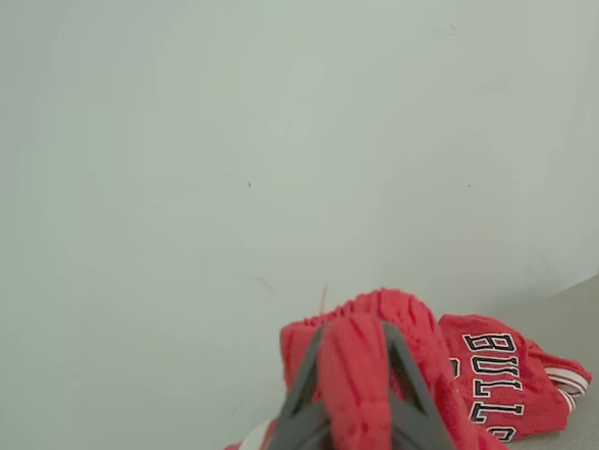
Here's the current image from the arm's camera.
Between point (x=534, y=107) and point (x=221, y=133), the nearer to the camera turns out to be point (x=221, y=133).
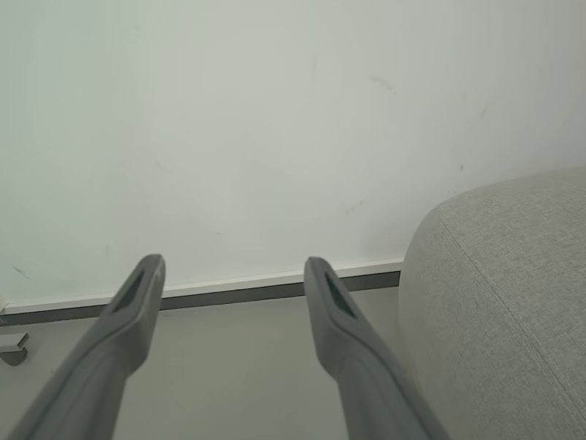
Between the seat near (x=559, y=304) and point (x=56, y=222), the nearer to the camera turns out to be the seat near (x=559, y=304).
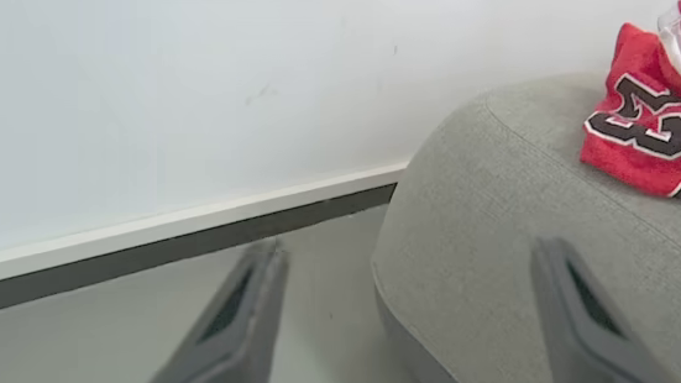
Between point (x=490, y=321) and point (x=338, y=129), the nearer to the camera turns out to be point (x=490, y=321).
